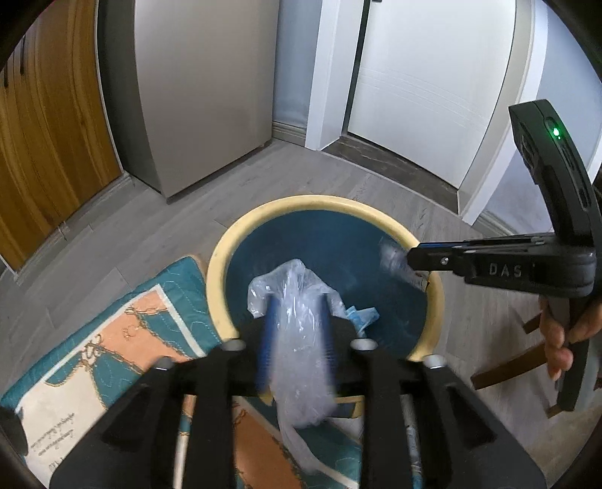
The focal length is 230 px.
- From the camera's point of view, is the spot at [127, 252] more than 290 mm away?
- Yep
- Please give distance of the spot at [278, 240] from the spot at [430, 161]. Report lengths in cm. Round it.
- 104 cm
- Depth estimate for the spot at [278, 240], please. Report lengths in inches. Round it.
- 13 in
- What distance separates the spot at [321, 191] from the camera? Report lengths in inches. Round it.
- 31 in
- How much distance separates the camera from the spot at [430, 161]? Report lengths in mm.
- 969 mm
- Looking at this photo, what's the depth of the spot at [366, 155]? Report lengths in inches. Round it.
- 40 in
